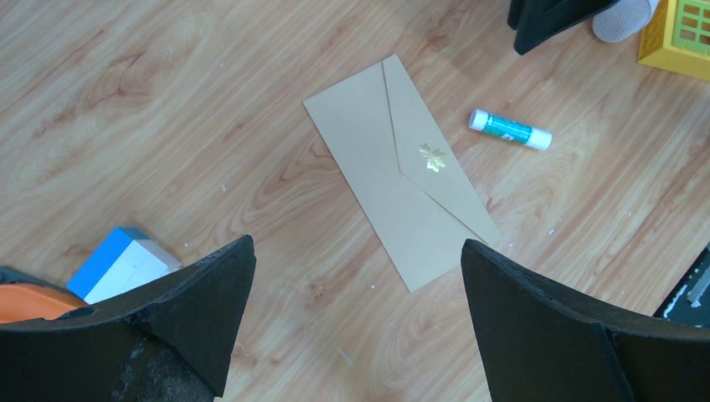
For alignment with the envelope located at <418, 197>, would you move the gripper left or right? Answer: right
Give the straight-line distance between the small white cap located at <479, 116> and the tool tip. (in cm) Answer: approx. 26.5 cm
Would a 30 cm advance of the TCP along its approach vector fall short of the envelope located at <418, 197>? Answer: no
